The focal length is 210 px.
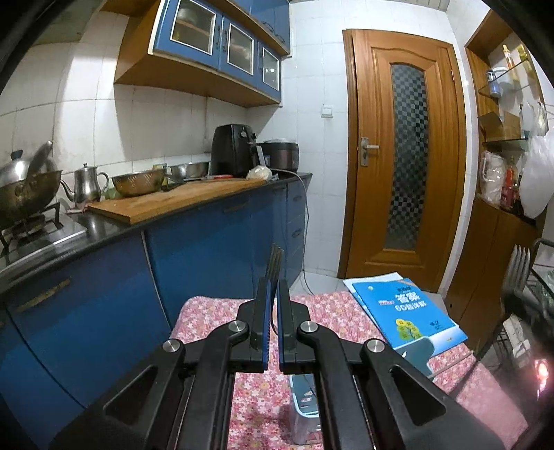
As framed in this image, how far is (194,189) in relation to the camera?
63.5cm

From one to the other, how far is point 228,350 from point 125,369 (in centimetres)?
55.5

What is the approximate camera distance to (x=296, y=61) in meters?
1.21

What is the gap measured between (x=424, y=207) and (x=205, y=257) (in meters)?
1.34

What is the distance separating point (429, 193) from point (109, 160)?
1.78 metres

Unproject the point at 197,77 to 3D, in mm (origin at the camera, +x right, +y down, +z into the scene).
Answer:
(-367, -714, 749)

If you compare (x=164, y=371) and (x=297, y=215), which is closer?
(x=164, y=371)

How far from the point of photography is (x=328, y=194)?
1.47 meters

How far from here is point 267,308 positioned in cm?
9.5

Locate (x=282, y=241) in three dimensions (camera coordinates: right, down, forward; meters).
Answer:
(0.036, 0.060, 1.211)

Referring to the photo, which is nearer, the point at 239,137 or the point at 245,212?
the point at 245,212

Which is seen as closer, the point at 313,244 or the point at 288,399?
the point at 288,399

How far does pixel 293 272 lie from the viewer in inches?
58.57

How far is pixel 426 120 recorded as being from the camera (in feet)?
3.22

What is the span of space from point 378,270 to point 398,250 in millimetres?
207

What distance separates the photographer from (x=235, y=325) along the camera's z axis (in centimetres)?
7.9

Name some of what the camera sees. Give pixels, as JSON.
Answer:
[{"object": "fork", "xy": [273, 261]}]

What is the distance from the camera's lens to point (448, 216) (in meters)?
1.11
